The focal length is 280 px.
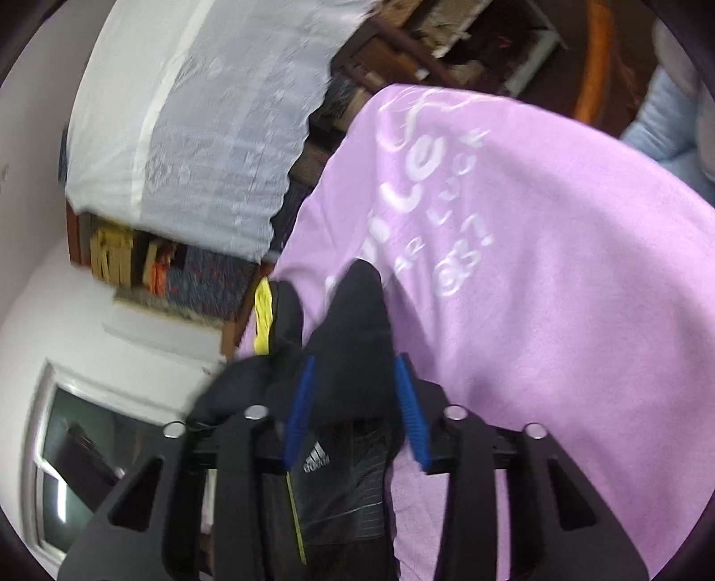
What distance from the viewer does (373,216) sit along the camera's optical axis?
308 millimetres

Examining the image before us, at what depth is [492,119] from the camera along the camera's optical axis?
174mm

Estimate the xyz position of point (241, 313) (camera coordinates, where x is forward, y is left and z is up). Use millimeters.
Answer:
(1587, 696, -132)

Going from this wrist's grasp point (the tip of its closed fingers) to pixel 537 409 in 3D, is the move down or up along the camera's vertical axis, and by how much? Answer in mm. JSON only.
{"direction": "down", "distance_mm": 21}

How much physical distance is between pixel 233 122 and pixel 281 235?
60.8 centimetres

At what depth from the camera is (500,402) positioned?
0.124 m

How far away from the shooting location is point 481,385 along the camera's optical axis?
138 mm

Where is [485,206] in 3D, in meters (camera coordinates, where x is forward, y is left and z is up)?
(0.170, -0.091, 0.060)

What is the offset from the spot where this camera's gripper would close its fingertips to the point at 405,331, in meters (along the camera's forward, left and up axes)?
(0.080, -0.038, 0.006)

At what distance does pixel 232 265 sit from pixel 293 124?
0.853 metres

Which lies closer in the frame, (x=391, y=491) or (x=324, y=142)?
(x=391, y=491)

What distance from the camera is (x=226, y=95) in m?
0.728

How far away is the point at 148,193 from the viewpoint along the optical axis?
0.862 metres

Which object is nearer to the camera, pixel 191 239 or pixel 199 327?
pixel 191 239

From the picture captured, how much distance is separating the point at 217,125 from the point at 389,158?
0.863 metres

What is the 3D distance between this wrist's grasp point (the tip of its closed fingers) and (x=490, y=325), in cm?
8.2

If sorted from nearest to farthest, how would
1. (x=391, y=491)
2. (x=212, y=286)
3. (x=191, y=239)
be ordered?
(x=391, y=491), (x=191, y=239), (x=212, y=286)

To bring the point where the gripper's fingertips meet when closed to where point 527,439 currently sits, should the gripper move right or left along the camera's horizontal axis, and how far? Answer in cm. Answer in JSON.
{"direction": "right", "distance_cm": 5.0}

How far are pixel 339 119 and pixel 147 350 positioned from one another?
1.571 m

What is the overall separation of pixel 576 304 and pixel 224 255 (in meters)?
1.516

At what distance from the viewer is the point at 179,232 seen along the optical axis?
102.5 centimetres

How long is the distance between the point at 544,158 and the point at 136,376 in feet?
5.742

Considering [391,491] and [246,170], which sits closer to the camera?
[391,491]

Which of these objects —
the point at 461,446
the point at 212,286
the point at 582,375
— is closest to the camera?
the point at 461,446

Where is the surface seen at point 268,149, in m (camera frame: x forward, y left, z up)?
(0.911, 0.326, 0.546)

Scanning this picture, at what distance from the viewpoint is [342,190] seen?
1.398ft

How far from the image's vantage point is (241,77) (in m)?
0.697
